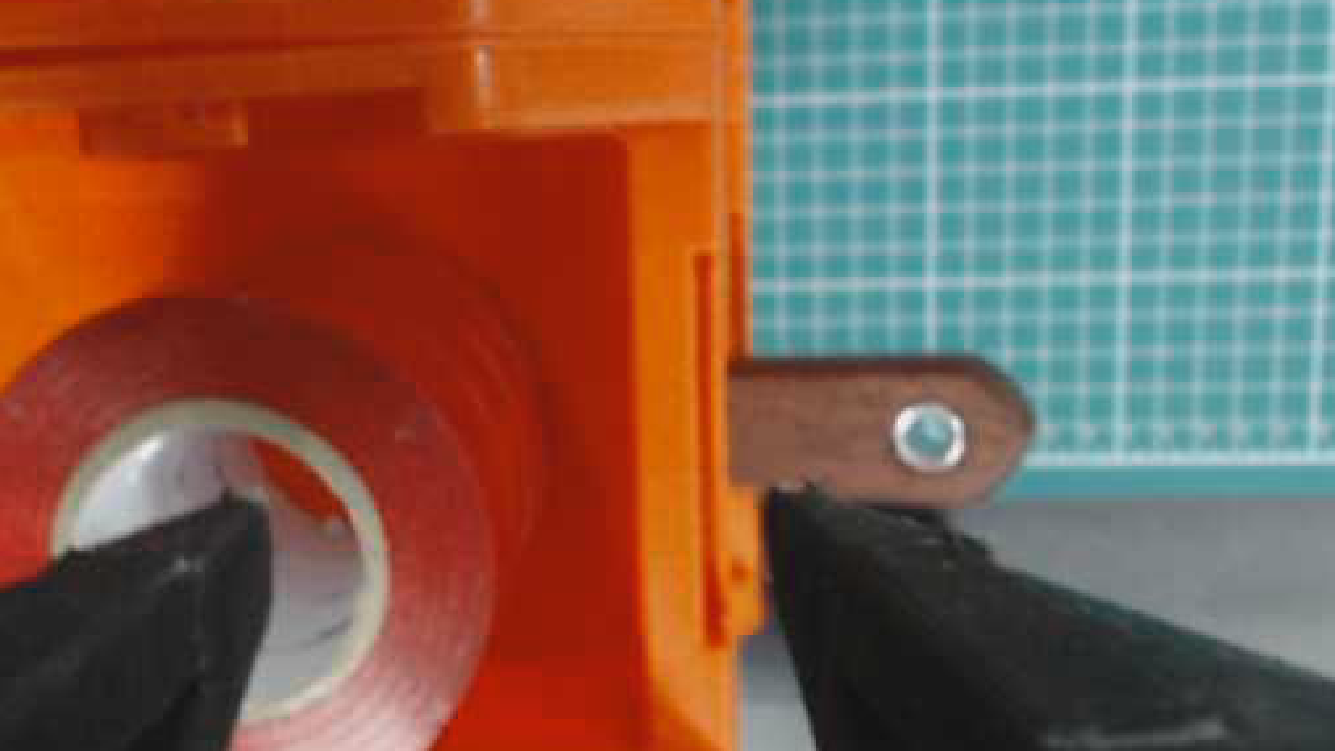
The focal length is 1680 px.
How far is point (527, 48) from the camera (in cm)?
18.0
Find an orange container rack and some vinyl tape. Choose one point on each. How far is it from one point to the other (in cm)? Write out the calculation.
Orange container rack: at (67, 77), depth ≈ 17.7 cm
Vinyl tape: at (225, 375), depth ≈ 17.8 cm
Offset across the image ≈ 3.6 cm
Depth offset = 17.8 - 17.7 = 0.1 cm
Straight-line distance = √(offset across the image² + depth offset²) = √(3.6² + 0.1²) = 3.6 cm
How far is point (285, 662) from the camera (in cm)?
19.7
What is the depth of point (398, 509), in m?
0.179
